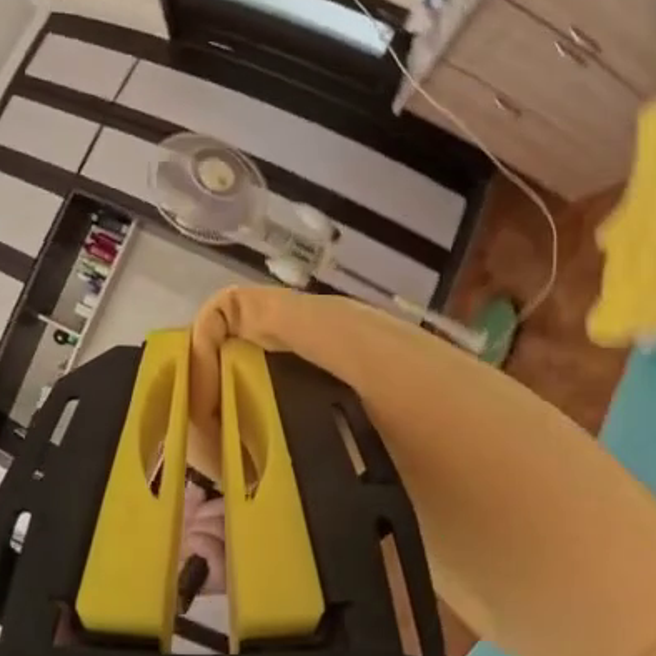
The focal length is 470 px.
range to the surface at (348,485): 8.0 cm.
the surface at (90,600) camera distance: 5.3 cm.
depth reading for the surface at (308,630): 6.0 cm.
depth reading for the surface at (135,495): 6.9 cm.
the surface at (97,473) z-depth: 7.0 cm.
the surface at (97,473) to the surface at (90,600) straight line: 2.3 cm.
